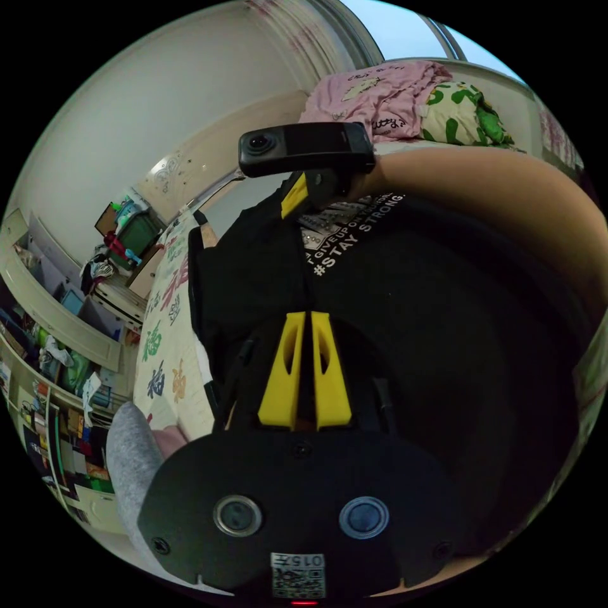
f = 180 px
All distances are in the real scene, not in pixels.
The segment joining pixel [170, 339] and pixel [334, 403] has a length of 16.7 inches.
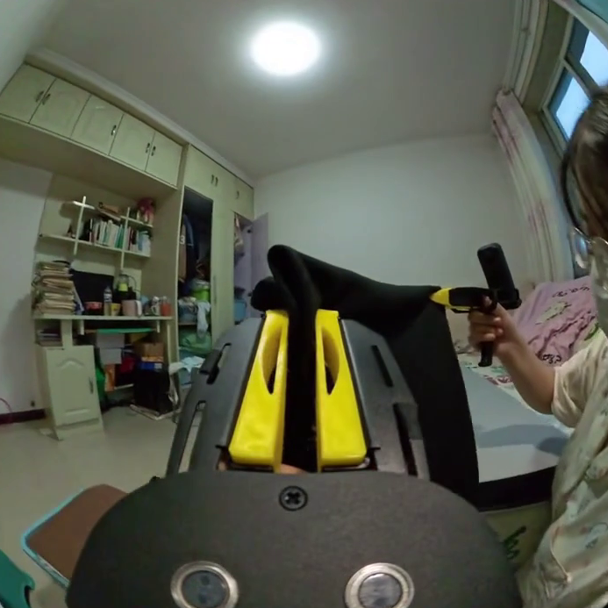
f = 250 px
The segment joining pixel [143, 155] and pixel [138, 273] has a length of 52.6 inches.
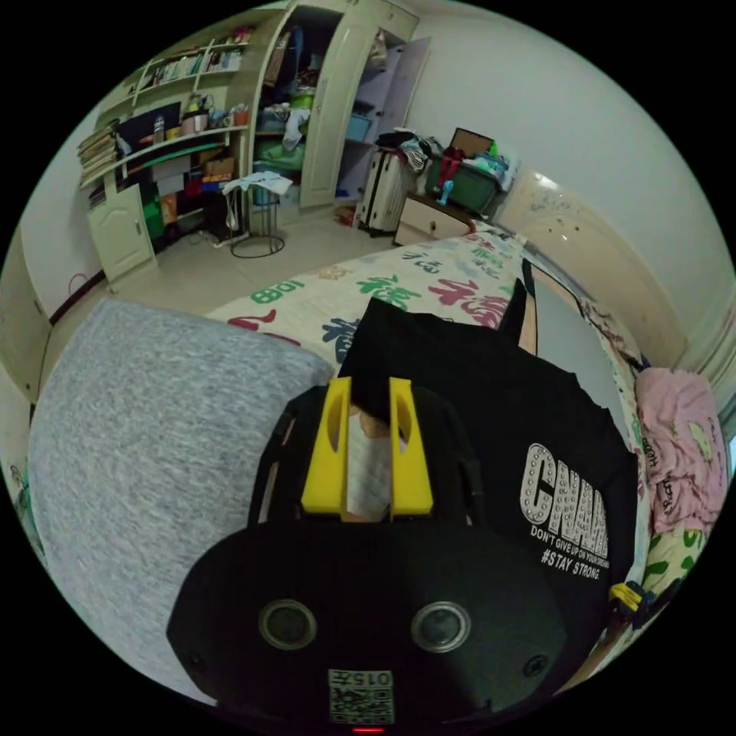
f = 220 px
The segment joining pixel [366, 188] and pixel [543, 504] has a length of 96.2 inches.
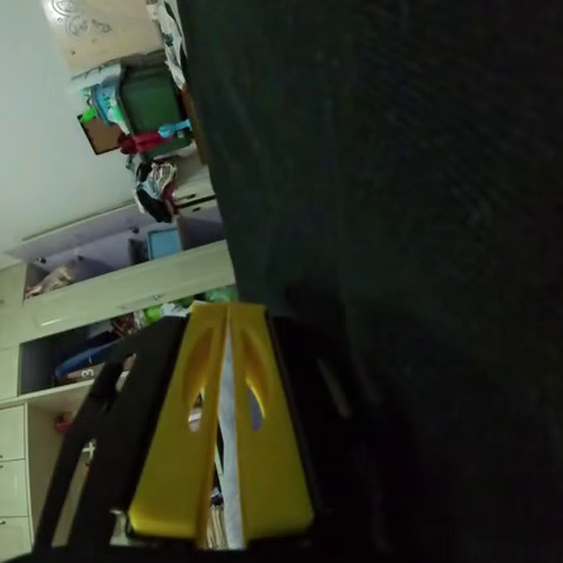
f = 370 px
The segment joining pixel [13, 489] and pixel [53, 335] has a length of 52.6 inches.
